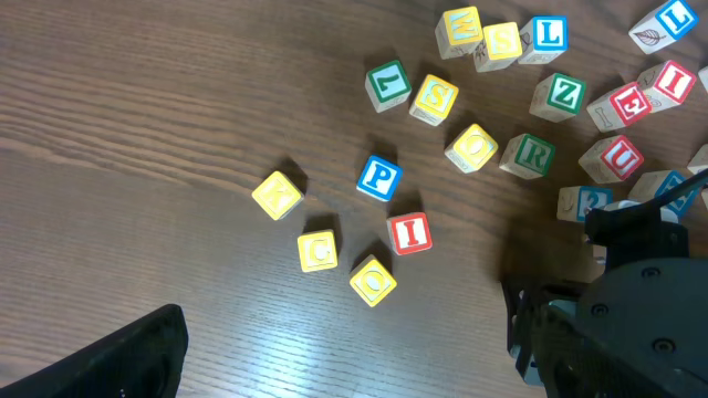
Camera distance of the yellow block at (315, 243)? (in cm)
29.6
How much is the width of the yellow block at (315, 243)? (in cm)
2.9
